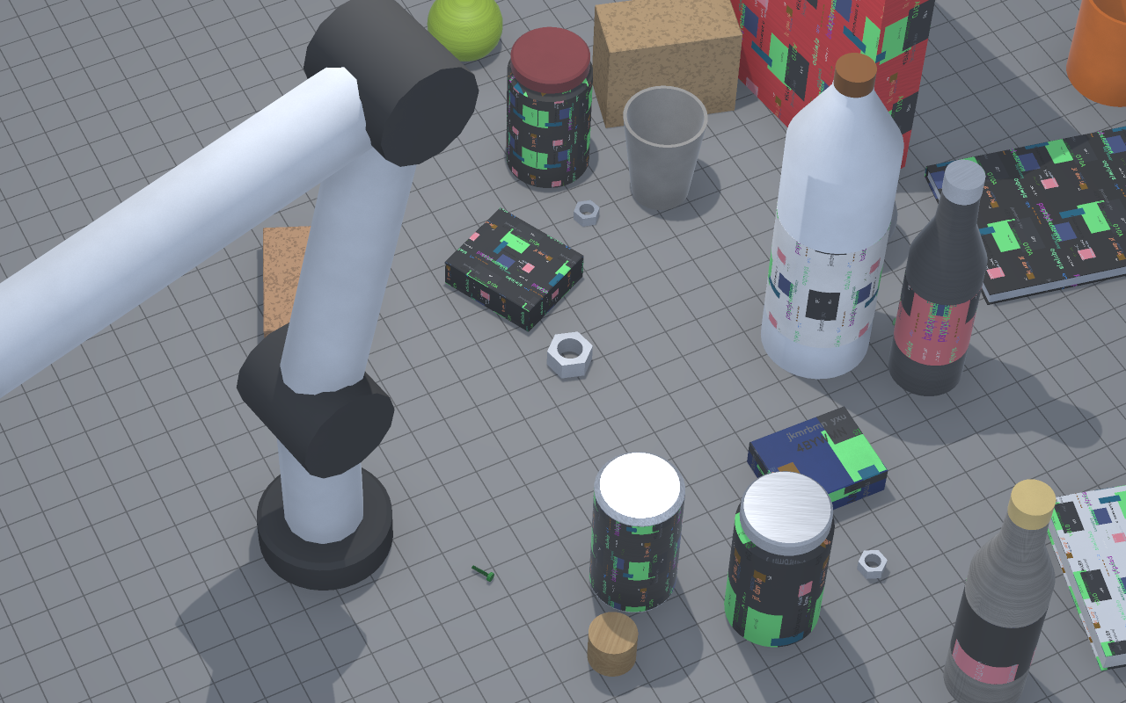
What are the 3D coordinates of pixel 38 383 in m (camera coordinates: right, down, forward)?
(-0.416, 0.025, 2.162)

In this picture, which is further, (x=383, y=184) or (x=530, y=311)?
(x=530, y=311)

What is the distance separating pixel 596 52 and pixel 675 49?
0.080 meters

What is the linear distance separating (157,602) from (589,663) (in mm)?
327

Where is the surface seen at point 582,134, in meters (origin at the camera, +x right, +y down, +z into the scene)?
(0.016, -0.181, 2.264)

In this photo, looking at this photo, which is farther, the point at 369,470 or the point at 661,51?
the point at 661,51

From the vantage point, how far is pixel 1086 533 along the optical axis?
6.794 ft

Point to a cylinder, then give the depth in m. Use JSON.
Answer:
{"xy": [612, 644], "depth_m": 1.987}

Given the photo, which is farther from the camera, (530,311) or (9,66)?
(9,66)

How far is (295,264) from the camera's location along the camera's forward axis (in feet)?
7.251

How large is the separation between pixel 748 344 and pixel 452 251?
0.850 ft

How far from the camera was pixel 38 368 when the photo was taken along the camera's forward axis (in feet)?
5.543

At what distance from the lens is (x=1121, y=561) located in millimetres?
2056

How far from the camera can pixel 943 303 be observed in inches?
82.03

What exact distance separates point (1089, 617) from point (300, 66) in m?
0.844

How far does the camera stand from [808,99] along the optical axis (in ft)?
7.545

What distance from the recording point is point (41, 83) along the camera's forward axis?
7.761 feet

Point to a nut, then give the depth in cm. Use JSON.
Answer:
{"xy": [573, 345], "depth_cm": 218.8}

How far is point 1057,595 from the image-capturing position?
81.11 inches
